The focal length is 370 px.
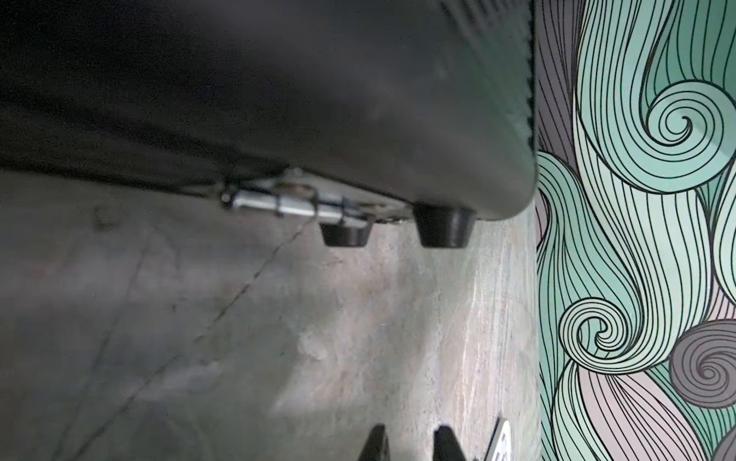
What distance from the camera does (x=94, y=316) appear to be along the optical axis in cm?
7.1

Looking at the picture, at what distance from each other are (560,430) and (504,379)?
381 mm

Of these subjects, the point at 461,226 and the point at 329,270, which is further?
the point at 329,270

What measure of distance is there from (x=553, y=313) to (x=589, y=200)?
0.597 ft

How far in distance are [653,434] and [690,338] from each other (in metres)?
0.158

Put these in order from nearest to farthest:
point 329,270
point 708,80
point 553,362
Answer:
1. point 329,270
2. point 708,80
3. point 553,362

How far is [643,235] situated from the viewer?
0.497 metres

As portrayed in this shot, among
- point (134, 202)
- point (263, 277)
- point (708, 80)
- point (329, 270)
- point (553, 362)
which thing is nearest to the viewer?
point (134, 202)

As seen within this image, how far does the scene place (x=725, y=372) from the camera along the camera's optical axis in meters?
0.463

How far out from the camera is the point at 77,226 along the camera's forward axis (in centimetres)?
6.9

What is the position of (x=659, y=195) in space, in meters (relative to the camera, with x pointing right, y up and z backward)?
(0.418, 0.047, -0.480)

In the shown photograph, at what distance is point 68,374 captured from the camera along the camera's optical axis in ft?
0.222

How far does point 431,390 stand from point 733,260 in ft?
1.730

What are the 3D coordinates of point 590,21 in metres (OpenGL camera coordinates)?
(0.324, 0.284, -0.497)

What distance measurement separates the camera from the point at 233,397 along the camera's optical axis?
9.4 cm

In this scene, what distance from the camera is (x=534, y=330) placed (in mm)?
483

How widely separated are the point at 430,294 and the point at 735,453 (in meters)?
0.626

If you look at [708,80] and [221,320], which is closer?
[221,320]

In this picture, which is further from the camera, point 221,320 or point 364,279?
point 364,279

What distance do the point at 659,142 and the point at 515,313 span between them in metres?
0.334

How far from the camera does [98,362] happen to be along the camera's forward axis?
71 millimetres

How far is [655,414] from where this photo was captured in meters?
0.517

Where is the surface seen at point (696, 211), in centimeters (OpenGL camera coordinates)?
(45.6, 2.5, -45.9)
